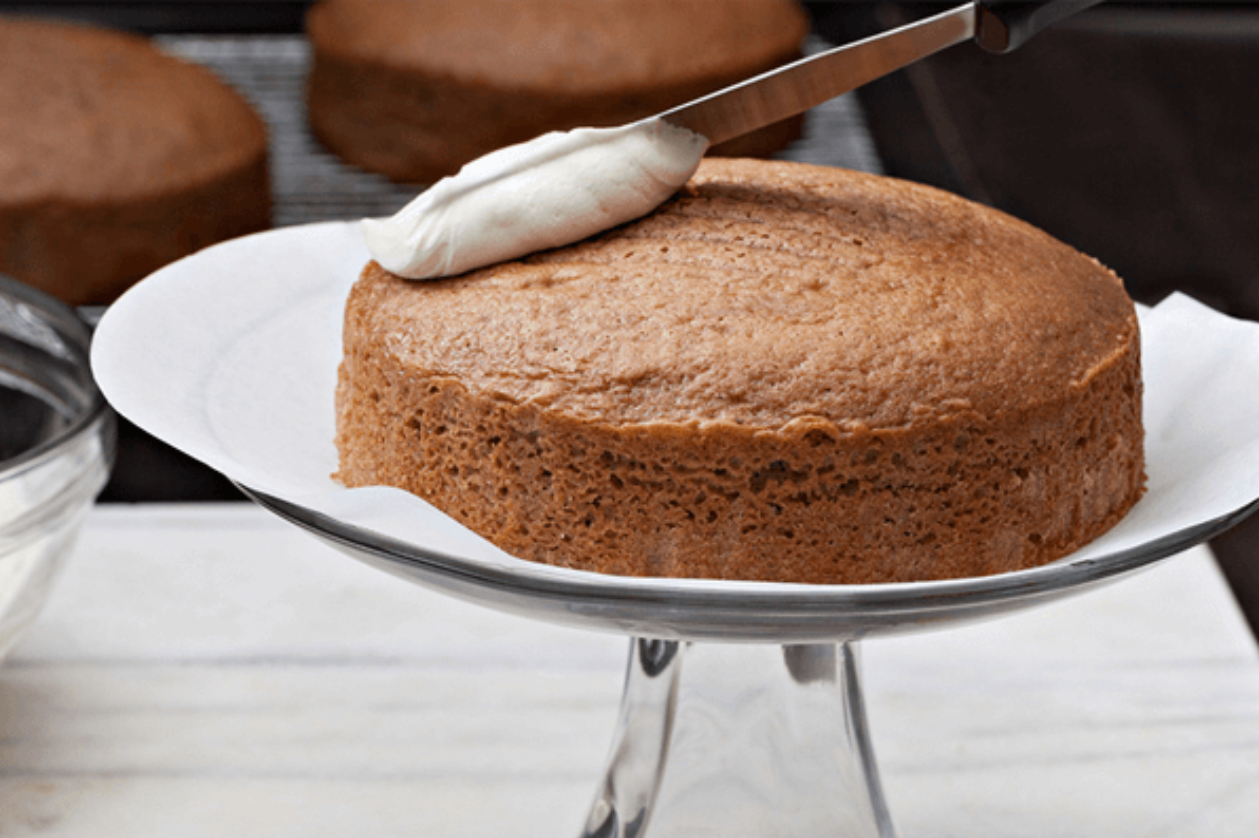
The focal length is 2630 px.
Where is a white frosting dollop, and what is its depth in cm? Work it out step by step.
Location: (535, 199)
Edge pixels: (370, 250), (704, 140)
Size in pixels = sqrt((704 - 370)^2 + (250 - 140)^2) = 352 px
True size ≈ 7.5 cm
Distance from the camera = focal length * true size / size in pixels = 2630 * 7.5 / 352 = 56.0 cm
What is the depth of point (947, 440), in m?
0.530
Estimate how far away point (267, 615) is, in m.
0.797
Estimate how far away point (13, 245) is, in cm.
104.3
